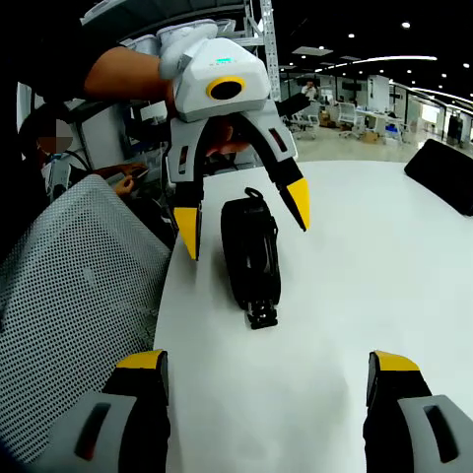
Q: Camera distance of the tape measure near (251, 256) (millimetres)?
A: 166 millimetres
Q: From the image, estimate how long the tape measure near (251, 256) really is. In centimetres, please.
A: 11.7 centimetres
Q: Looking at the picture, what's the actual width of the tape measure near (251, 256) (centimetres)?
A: 4.6 centimetres
